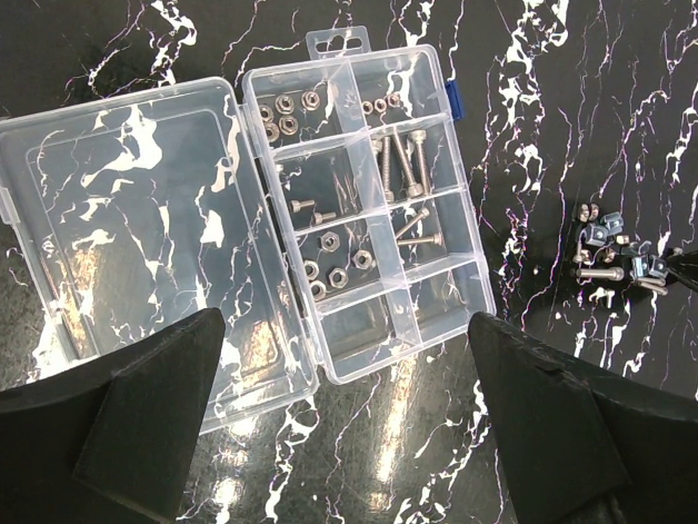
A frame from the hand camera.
Which is the closer of the two, point (220,473) or point (50,47)? Tell me briefly.

Should be point (50,47).

So how far away from us is point (219,258) in this picture? A rough figure will do. Tell me briefly.

The camera is 11 in from point (219,258).

What's the camera's distance to point (70,267)? A rough figure will do. Tell me briefly.

Its depth is about 10 in.

Report the point-to-point distance between point (70,267) and point (163,106). A rough figure will do. Tell me briefly.

I get 4 in.

